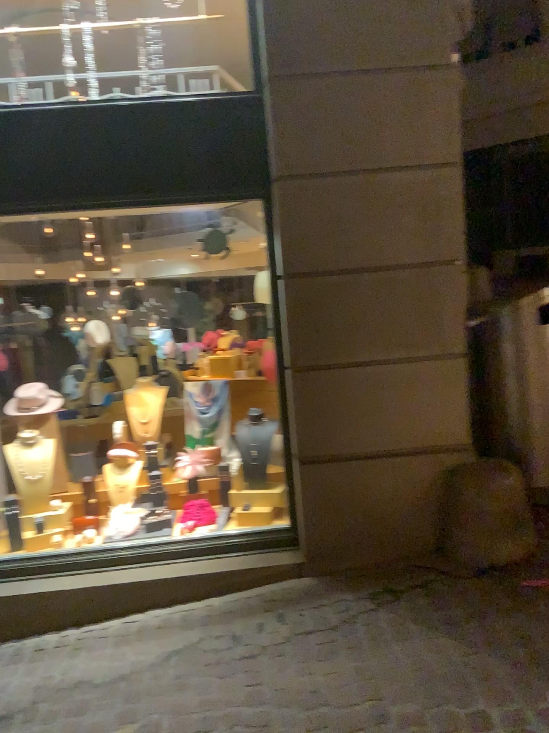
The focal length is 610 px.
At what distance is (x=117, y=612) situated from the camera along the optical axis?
3117 mm

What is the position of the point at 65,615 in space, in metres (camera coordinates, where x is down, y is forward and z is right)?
(1.31, 3.12, -1.06)

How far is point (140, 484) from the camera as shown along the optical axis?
3.72 metres

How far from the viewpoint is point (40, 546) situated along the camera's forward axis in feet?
10.8

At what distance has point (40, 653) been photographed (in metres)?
2.88

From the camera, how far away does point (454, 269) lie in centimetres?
307

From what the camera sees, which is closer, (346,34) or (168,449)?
(346,34)

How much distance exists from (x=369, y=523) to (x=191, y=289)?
60.8 inches

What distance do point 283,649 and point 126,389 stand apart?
2.09 m

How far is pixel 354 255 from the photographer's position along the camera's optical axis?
3033 millimetres

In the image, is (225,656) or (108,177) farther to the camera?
(108,177)

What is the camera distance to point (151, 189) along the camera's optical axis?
310 cm

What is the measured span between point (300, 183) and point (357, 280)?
1.82 ft

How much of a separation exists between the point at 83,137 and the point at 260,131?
0.89 meters

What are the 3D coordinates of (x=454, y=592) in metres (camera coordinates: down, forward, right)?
(1.07, 2.78, 0.83)

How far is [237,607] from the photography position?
2.98m

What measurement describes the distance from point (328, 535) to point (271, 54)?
241cm

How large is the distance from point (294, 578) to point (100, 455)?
1.60 meters

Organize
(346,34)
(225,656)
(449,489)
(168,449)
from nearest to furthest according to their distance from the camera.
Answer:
(225,656), (346,34), (449,489), (168,449)

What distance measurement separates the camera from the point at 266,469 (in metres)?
3.74

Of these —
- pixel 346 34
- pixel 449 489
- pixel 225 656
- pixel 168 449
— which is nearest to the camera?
pixel 225 656

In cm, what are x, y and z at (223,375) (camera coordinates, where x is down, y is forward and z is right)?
(10, 368, -30)

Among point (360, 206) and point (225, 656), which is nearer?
point (225, 656)
